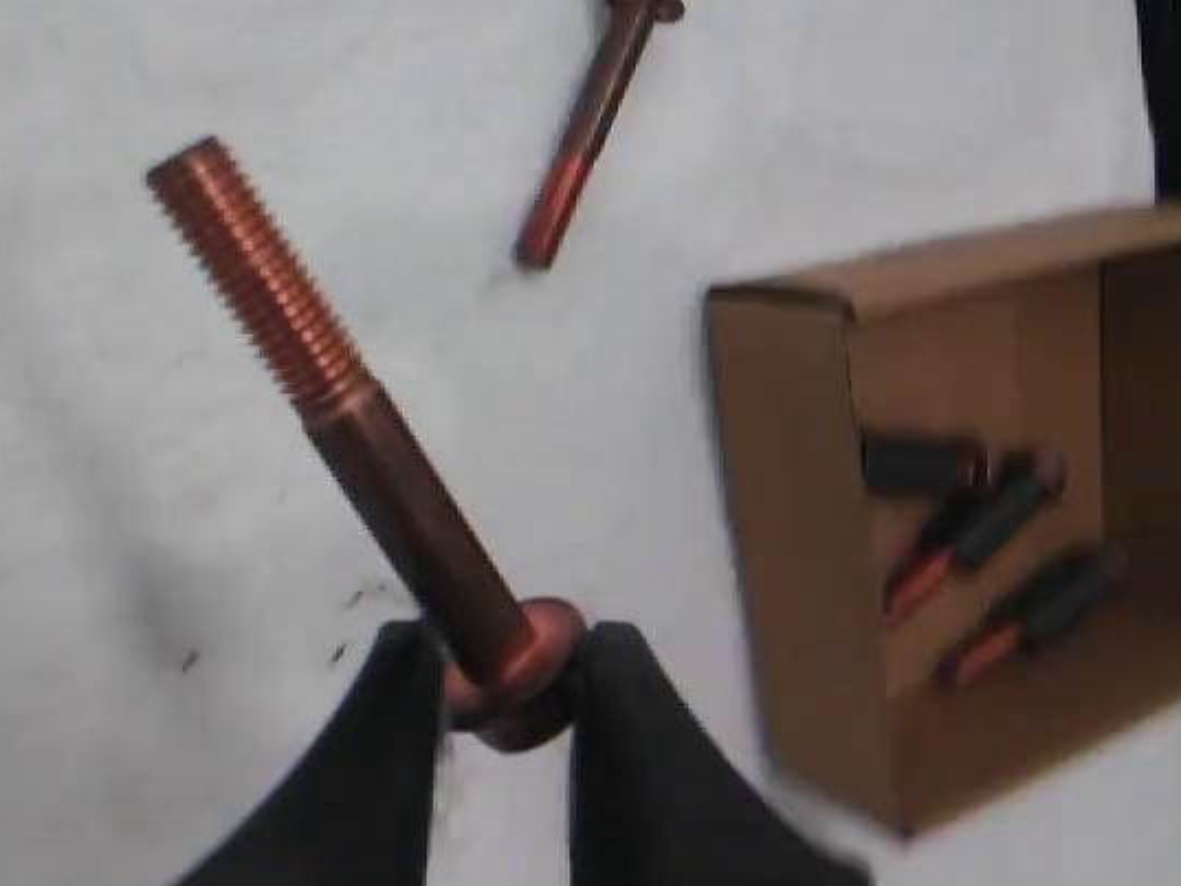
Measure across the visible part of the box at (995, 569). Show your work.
Real size ≈ 14.6 cm
Endpoints: (946, 240), (1027, 782)
Apparent size = √((1027 - 946)² + (782 - 240)²) = 548 px
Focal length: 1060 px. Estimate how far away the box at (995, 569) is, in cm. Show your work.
Depth = focal length × real size / apparent size = 1060 × 14.6 / 548 = 28.2 cm
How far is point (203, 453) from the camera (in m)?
0.23
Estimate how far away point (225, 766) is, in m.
0.25
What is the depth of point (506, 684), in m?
0.10
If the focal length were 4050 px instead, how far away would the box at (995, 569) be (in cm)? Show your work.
Depth = focal length × real size / apparent size = 4050 × 14.6 / 548 = 107.9 cm
